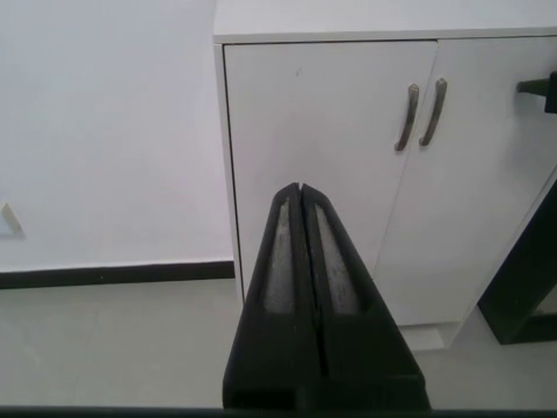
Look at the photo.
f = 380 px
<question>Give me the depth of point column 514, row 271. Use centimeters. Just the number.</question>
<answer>77.6</answer>
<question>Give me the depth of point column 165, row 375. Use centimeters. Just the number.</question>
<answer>79.1</answer>
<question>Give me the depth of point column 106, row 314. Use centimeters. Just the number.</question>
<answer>88.6</answer>
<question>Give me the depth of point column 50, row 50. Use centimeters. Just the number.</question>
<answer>58.1</answer>
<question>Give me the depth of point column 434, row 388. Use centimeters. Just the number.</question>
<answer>78.4</answer>
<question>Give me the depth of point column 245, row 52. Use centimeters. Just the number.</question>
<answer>36.1</answer>
